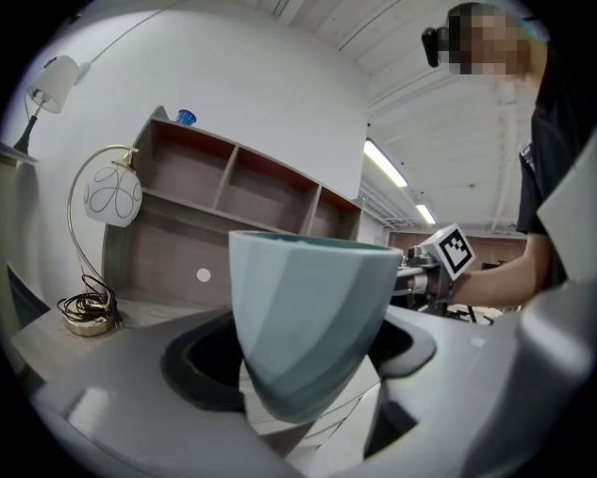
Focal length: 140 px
<question>At what distance from the camera does the point at x=218, y=204 appear? Use cm.</question>
<answer>37.4</answer>
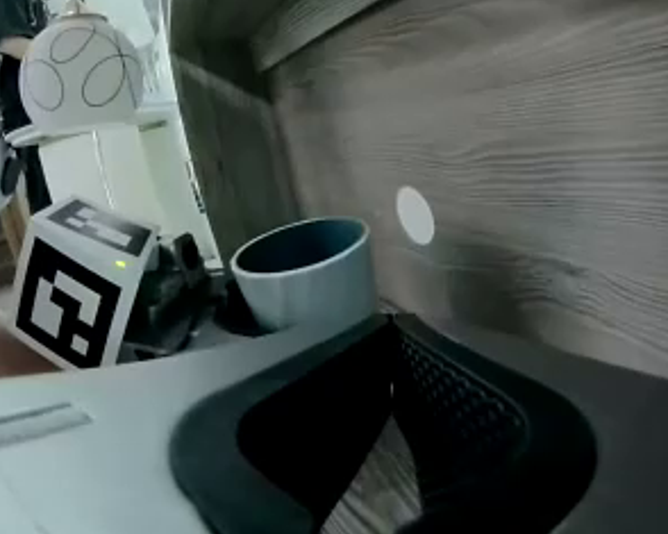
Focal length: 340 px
<question>At what distance from the camera does the point at x=321, y=248 appear? Use cm.</question>
<answer>23.5</answer>
